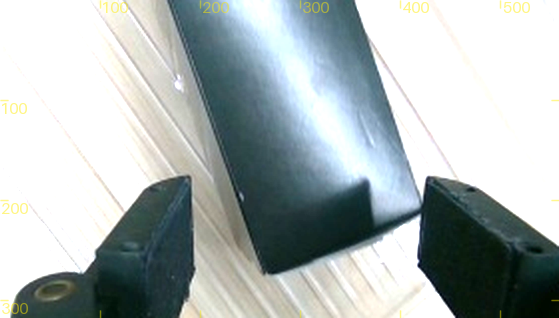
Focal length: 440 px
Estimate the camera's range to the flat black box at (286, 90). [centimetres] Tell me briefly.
That's 12.5 cm.
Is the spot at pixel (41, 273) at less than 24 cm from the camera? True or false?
True.
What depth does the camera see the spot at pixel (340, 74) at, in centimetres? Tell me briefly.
12.9 cm, roughly.
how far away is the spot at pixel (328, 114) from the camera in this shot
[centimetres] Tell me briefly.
About 12.7 cm from the camera.
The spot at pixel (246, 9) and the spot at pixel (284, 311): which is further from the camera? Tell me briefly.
The spot at pixel (284, 311) is further away.
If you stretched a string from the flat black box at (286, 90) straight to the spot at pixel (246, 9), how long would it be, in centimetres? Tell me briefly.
Around 2.5 cm.
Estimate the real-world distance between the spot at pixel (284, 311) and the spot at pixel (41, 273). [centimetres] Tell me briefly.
Approximately 9.1 cm.
